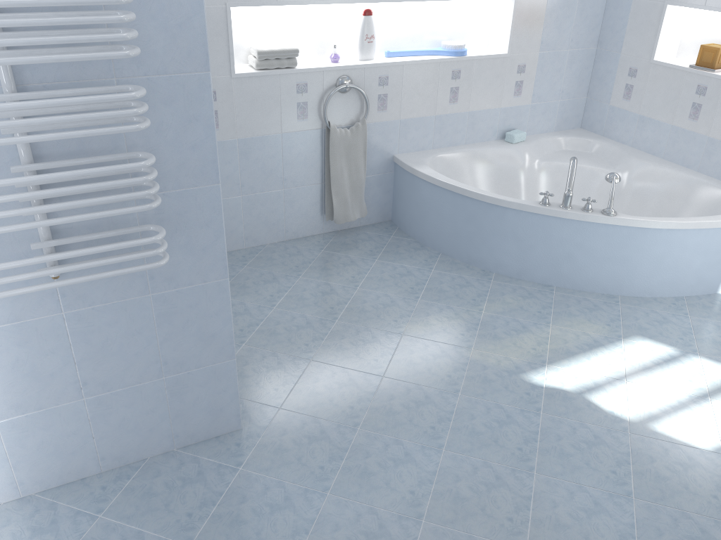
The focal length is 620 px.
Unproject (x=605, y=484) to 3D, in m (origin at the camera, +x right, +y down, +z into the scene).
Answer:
(0.86, 0.76, 2.20)

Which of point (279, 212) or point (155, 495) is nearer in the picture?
point (155, 495)

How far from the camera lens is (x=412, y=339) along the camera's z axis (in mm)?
2929

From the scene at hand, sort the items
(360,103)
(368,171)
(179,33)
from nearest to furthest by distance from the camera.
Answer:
1. (179,33)
2. (360,103)
3. (368,171)

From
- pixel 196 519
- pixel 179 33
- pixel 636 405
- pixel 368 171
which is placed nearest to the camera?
pixel 179 33

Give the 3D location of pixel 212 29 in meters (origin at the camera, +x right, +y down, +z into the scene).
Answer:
(-0.72, -1.18, 3.05)

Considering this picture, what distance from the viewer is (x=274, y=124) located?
3424 millimetres

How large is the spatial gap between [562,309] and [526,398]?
2.53 feet

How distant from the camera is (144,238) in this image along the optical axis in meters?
1.73

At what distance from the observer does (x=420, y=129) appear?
3.87 metres

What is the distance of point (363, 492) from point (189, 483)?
1.97 feet

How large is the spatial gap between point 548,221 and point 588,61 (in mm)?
1636

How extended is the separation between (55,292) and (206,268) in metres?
0.44

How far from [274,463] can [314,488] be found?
183 mm

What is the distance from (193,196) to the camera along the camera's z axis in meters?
1.88

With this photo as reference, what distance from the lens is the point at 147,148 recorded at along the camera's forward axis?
69.1 inches

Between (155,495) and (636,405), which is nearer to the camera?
(155,495)

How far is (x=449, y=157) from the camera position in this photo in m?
3.96

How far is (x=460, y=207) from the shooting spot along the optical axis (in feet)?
11.4

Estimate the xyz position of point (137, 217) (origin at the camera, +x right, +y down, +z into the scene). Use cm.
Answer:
(-65, -15, 183)

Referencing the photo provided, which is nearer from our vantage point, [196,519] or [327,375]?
[196,519]

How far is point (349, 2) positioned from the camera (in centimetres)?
330

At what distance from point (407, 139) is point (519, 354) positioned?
1620 millimetres
